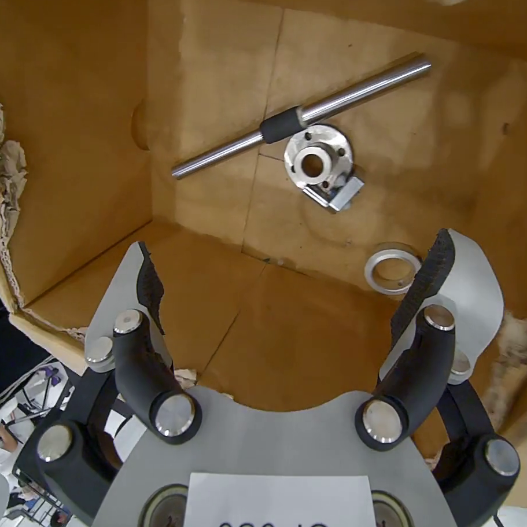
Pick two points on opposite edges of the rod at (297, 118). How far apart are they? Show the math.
Real size ~ 23.6 cm
Edges: (172, 176), (427, 59)
Size in pixels = sqrt((427 - 172)**2 + (176 - 59)**2) = 281 px
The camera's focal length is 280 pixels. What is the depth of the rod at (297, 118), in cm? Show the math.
Distance = focal length * real size / size in pixels = 280 * 23.6 / 281 = 23.5 cm
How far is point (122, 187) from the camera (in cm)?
26.4
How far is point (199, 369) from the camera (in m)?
0.200
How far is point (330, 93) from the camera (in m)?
0.213
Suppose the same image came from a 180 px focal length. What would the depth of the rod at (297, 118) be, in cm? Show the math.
Distance = focal length * real size / size in pixels = 180 * 23.6 / 281 = 15.1 cm
